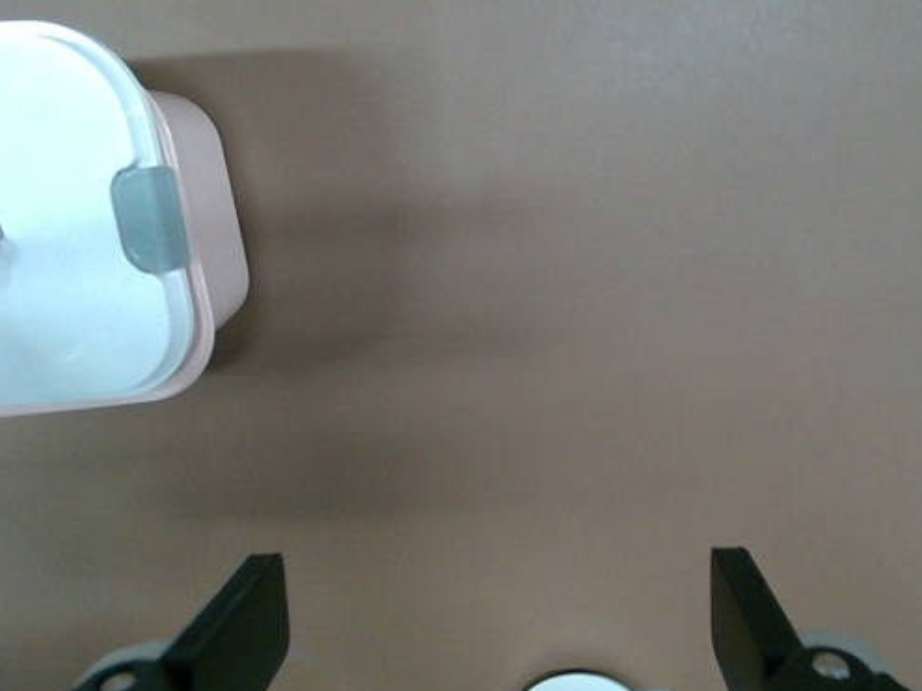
How much lateral travel brings the tool tip in line with the lid located at 73,308 in mm? Probably 306 mm left.
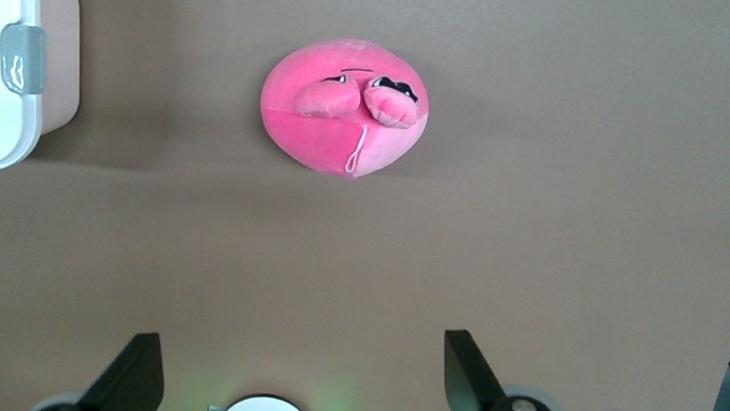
How much lateral travel brings the tool tip in line with the toy located at 345,104 in mm? Probably 22 mm right.
